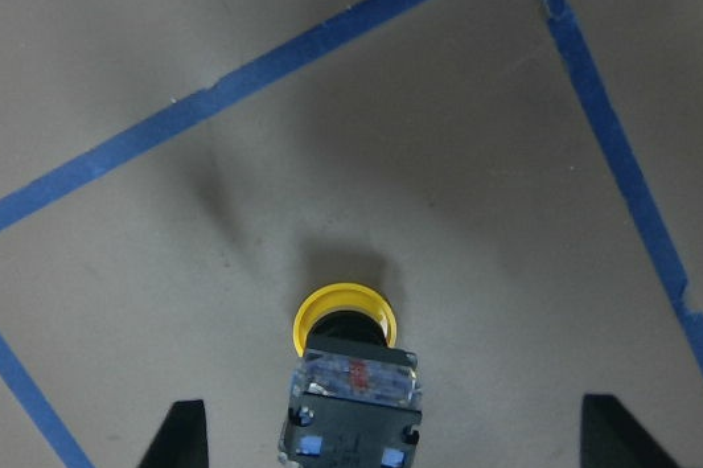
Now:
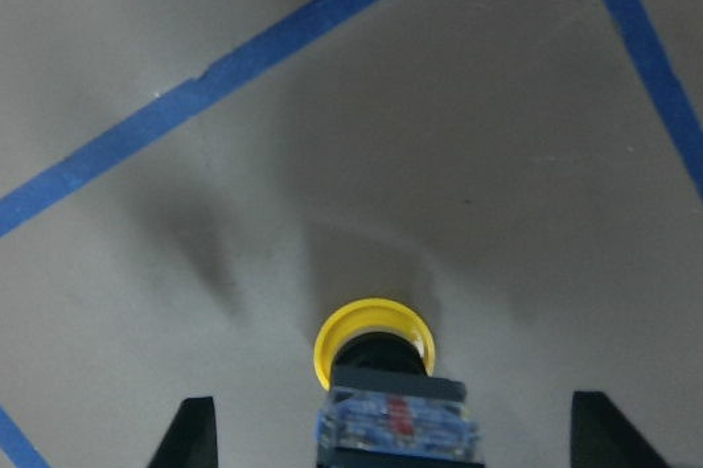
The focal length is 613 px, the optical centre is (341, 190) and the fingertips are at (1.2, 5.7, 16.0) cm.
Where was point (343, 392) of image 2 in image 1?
[314, 354]
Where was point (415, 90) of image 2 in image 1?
[392, 109]
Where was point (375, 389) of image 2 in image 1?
[341, 353]
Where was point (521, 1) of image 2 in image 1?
[485, 40]
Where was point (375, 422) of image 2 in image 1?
[338, 376]
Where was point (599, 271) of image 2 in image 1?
[540, 270]
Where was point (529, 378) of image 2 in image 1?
[476, 358]
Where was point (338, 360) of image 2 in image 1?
[313, 331]
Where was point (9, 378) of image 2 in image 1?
[28, 336]
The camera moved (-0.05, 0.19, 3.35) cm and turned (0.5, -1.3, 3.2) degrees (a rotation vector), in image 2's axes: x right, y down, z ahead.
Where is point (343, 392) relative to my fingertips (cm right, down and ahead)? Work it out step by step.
Same point in image 1: (314, 354)
Lens distortion: small
Corrected for the turn = (314, 354) rotated by (-0.5, 1.3, -3.2) degrees = (337, 361)
Shift in y = 361 - 392 = -31 px
Pixels from centre = 361 - 190 = 171 px
Depth = (focal length × move down - pixels from centre × move ahead) / shift = (613 × 0.19 - 171 × 3.35) / (-31) = (116.47 - 572.85) / (-31) = -456.38 / (-31) = 14.7 cm
Right of the camera = (x - centre x) × depth / focal length = (343 - 341) × 14.7 / 613 = 0.0 cm
Down from the camera = (y - centre y) × depth / focal length = (392 - 190) × 14.7 / 613 = 4.8 cm
From the fingertips = (right, down, depth) - fingertips = (0.0, 4.8, 14.7) - (1.2, 5.7, 16.0) = (-1.2, -0.9, -1.3) cm
If I closed now, would that point be between the fingertips? maybe
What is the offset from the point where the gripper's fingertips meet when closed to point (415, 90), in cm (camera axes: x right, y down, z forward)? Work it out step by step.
Same point in image 1: (392, 109)
Lens distortion: small
Corrected for the turn = (392, 109) rotated by (-0.5, 1.3, -3.2) degrees = (401, 111)
Shift in y = 111 - 90 = 21 px
Pixels from centre = 111 - 190 = -79 px
Depth = (focal length × move down - pixels from centre × move ahead) / shift = (613 × 0.19 - (-79) × 3.35) / 21 = (116.47 - (-264.65)) / 21 = 381.12 / 21 = 18.1 cm
Right of the camera = (x - centre x) × depth / focal length = (415 - 341) × 18.1 / 613 = 2.2 cm
Down from the camera = (y - centre y) × depth / focal length = (90 - 190) × 18.1 / 613 = -3.0 cm
From the fingertips = (right, down, depth) - fingertips = (2.2, -3.0, 18.1) - (1.2, 5.7, 16.0) = (1.0, -8.7, 2.1) cm
If I closed now, would that point be between the fingertips? no
